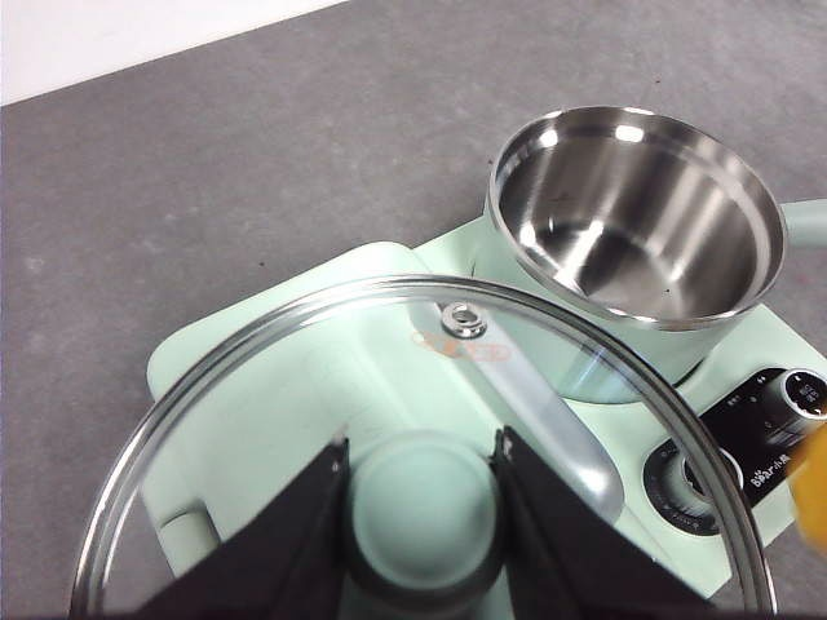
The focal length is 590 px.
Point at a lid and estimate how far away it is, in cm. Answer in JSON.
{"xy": [415, 381], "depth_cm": 29.7}
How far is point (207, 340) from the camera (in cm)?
31.2
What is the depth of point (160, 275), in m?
0.44
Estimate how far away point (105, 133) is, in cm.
52.1
